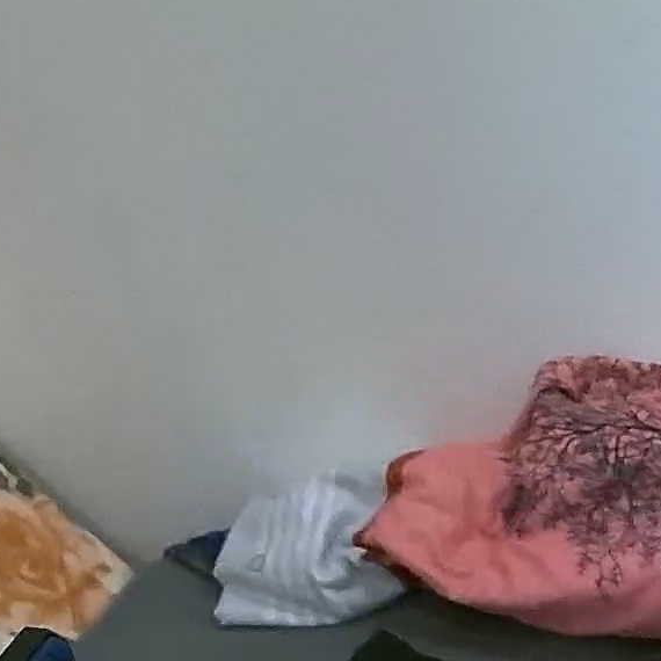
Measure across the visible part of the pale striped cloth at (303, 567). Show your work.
Actual size ≈ 11.6 cm
Opposite edges: (290, 487), (314, 626)
Size in pixels = √((314 - 290)² + (626 - 487)²) = 141 px
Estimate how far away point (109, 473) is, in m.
0.722
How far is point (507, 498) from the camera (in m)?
0.530
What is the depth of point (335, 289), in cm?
61.5
